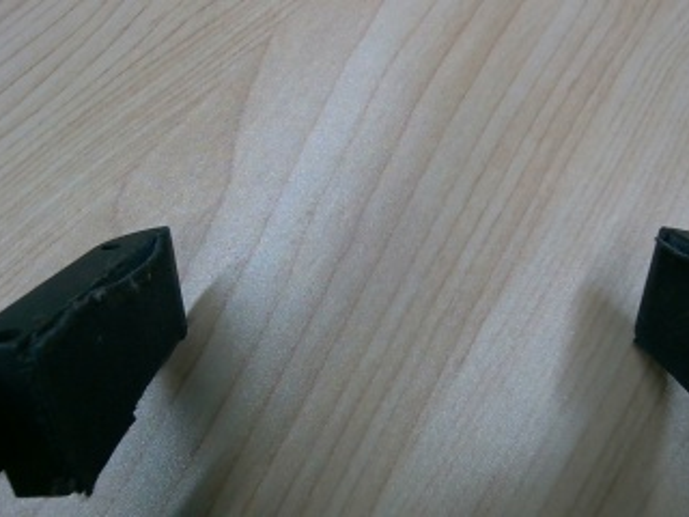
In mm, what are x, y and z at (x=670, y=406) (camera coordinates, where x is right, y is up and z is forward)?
(63, -29, 85)

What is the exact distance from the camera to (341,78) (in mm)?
120

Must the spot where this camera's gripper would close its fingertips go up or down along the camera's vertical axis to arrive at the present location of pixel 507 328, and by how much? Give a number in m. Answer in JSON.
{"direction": "down", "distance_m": 0.019}

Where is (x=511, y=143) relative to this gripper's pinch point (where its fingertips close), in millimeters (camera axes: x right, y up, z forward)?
(28, 23, 3)

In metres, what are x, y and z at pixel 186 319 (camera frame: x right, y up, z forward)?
(-0.032, -0.013, 0.098)

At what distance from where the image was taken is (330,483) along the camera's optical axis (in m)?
0.09

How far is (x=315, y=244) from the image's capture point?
103 mm

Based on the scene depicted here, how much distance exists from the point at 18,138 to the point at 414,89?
98 millimetres

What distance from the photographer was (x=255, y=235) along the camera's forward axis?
10.5cm

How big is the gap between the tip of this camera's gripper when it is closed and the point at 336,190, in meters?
0.02

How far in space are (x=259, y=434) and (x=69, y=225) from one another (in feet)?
0.21

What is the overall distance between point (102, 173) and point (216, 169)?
27 millimetres

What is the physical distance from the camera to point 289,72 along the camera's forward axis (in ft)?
0.40

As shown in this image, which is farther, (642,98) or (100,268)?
(642,98)

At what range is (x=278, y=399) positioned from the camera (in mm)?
91

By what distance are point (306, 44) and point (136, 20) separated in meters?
0.05

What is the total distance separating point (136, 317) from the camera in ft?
0.24

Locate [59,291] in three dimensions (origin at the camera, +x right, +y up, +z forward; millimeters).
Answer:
(-38, -4, 65)

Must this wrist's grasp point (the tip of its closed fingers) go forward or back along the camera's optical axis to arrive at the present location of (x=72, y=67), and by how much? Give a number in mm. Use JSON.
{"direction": "forward", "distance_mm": 19}

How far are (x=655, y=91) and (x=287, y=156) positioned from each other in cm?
9.5

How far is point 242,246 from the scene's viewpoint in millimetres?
104

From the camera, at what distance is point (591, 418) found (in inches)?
3.37

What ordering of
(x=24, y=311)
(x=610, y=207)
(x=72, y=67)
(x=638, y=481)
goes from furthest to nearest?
1. (x=72, y=67)
2. (x=610, y=207)
3. (x=638, y=481)
4. (x=24, y=311)

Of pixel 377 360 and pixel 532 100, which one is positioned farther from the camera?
pixel 532 100

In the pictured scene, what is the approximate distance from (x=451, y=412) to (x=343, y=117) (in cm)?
7.3

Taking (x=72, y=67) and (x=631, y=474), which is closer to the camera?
(x=631, y=474)

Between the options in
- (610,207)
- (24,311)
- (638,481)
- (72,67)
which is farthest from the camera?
(72,67)
